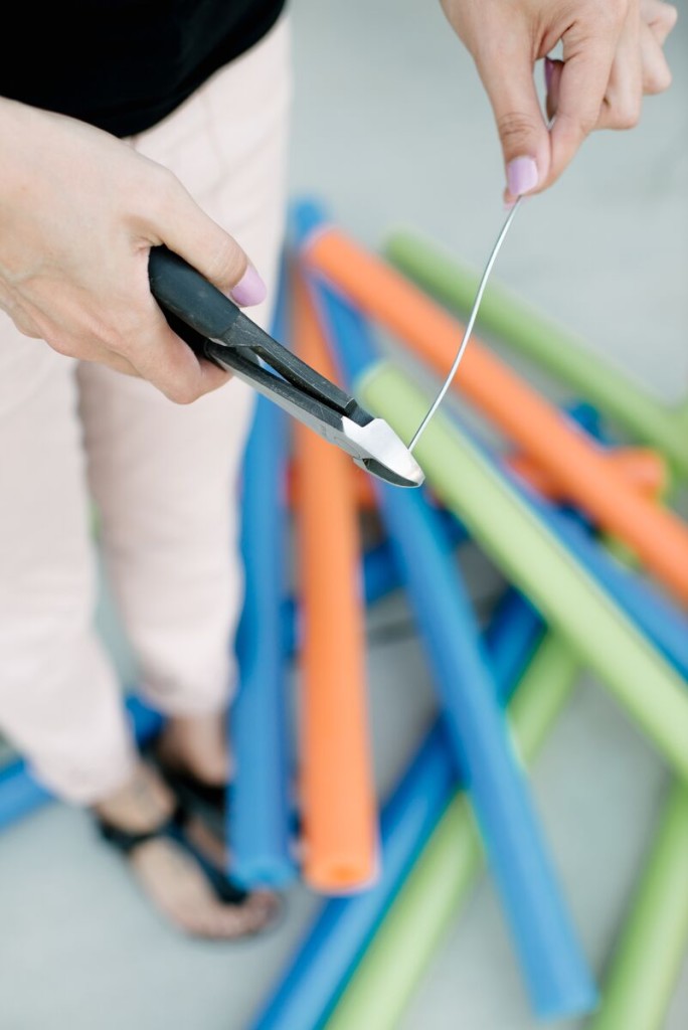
[request] I'm wondering whether the orange pool noodle located at (330, 651) is less wide than 2.6 centimeters.
[a] Yes
[b] No
[reply] [b]
[request] What is the depth value of the orange pool noodle located at (330, 651)?
[a] 138 centimeters
[b] 292 centimeters
[reply] [a]
[request] Work out how far the pool noodle located at (263, 657) is from the camera's viewpoint.
[a] 141 centimeters
[b] 208 centimeters
[c] 95 centimeters
[reply] [a]
[request] What is the distance between the pool noodle located at (263, 657) and the blue pool noodle located at (473, 713), measured point to point?
[a] 22 centimeters
[b] 41 centimeters
[c] 12 centimeters
[d] 6 centimeters
[reply] [a]
